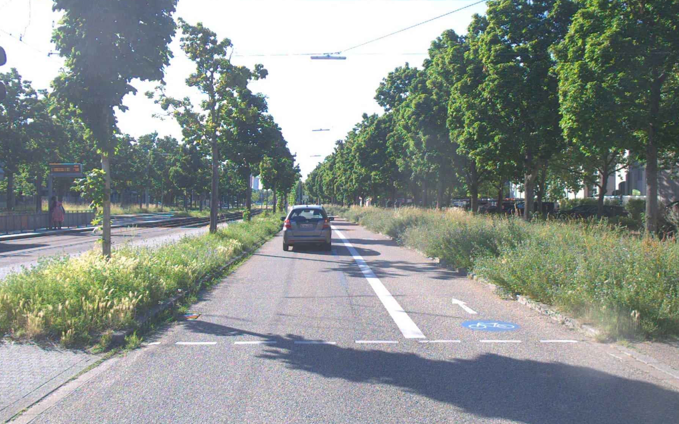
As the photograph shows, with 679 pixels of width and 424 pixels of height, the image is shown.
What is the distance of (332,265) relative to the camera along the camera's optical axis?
15.8 meters

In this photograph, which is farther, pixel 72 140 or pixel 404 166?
pixel 72 140

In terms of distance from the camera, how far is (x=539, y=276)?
30.3 ft

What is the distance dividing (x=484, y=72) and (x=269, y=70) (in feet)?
46.6

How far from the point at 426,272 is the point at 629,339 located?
7.40m

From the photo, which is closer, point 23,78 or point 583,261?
point 583,261

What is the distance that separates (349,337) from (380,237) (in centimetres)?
2111

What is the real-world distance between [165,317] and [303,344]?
8.75 ft

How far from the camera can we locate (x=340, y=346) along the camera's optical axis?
702 centimetres

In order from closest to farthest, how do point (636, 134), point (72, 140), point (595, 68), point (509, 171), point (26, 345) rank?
point (26, 345)
point (595, 68)
point (636, 134)
point (509, 171)
point (72, 140)

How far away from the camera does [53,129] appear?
57199mm

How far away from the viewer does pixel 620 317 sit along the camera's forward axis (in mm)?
7245

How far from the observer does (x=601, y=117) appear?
19.3 m

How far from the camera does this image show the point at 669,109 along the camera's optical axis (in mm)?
18586

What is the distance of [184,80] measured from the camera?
19.7 m

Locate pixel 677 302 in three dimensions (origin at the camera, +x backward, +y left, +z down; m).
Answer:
(-7.47, -4.10, 1.05)

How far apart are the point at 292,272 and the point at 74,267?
575cm

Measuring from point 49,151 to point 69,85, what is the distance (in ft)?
171

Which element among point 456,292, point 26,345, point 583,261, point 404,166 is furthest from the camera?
point 404,166

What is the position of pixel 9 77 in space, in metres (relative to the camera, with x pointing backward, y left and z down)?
(-56.72, 30.67, -11.90)

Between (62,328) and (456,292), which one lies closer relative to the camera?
(62,328)

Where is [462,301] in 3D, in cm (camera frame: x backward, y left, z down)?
(-989, -197, 138)

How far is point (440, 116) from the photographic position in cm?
4024
